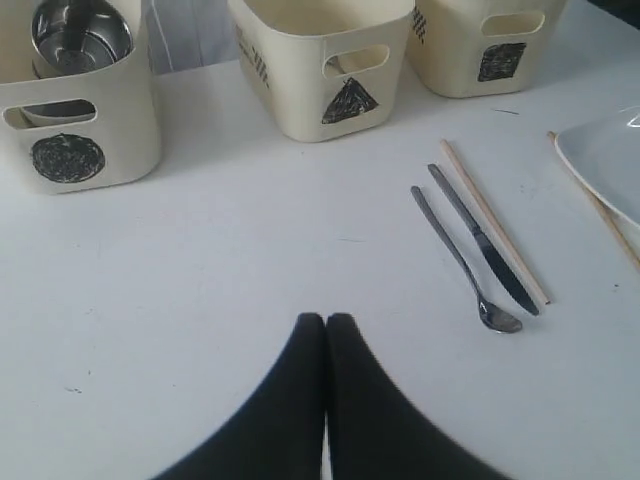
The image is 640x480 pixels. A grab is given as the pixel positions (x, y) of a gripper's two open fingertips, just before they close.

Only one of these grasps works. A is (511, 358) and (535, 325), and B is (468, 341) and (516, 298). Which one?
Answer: B

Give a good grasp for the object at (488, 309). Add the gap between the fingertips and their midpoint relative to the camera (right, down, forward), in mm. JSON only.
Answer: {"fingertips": [[482, 336], [509, 307]], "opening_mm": 43, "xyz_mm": [153, 89, 426]}

